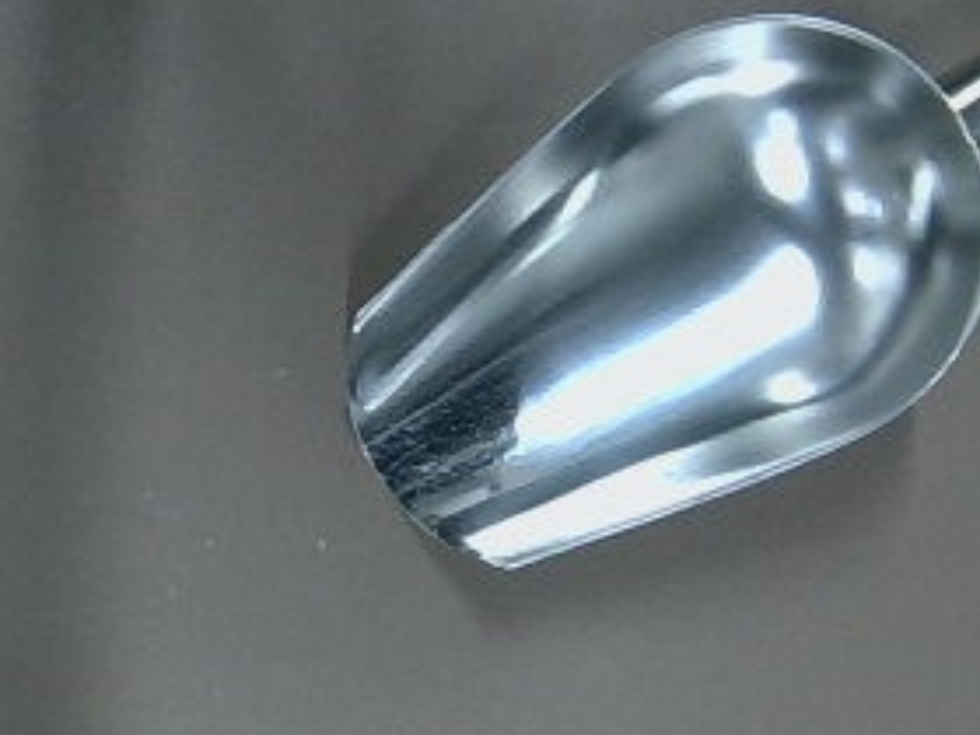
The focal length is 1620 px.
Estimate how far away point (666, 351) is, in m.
0.37
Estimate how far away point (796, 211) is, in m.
0.36
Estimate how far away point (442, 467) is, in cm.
38.1
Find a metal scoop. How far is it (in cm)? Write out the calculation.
Location: (673, 302)
Endpoints: (789, 14), (944, 374)
Apparent size = √((944 - 789)² + (374 - 14)²) = 392 px
Physical size ≈ 8.8 cm
Depth = focal length · physical size / apparent size = 1620 · 8.8 / 392 = 36.4 cm
